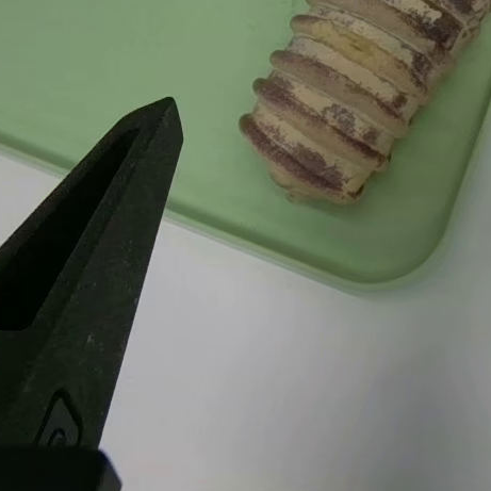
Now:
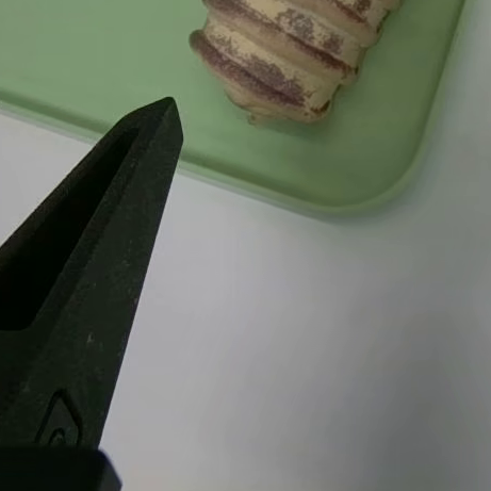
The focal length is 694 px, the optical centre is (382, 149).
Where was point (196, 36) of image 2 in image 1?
[246, 121]
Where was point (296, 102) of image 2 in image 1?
[335, 187]
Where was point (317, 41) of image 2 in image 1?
[358, 133]
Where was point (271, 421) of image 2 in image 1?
[295, 482]
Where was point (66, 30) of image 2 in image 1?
[121, 103]
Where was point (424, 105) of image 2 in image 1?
[450, 193]
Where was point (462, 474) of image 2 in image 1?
out of view
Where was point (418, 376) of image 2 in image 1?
[435, 445]
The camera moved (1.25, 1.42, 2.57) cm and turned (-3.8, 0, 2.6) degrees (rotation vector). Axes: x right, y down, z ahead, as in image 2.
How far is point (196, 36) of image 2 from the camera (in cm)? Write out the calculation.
Same point in image 1: (246, 121)
Lens distortion: small
With the camera's turn undone = (246, 121) rotated by (3.8, 0, -2.6) degrees = (243, 81)
Disparity in x = 243 − 196 = 47 px
Pixels from centre = 243 − 382 = -139 px
Depth = (focal length × move right − pixels from centre × move ahead) ÷ disparity = (694 × 1.25 − (-139) × 2.57) ÷ 47 = (867.5 − (-357.23)) ÷ 47 = 1224.73 ÷ 47 = 26.1 cm
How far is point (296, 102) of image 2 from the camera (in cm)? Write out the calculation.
Same point in image 1: (335, 187)
Lens distortion: small
With the camera's turn undone = (335, 187) rotated by (3.8, 0, -2.6) degrees = (336, 143)
Disparity in y = 143 − 102 = 41 px
Pixels from centre = 143 − 149 = -6 px
Depth = (focal length × move down − pixels from centre × move ahead) ÷ disparity = (694 × 1.42 − (-6) × 2.57) ÷ 41 = (985.48 − (-15.42)) ÷ 41 = 1000.9 ÷ 41 = 24.4 cm
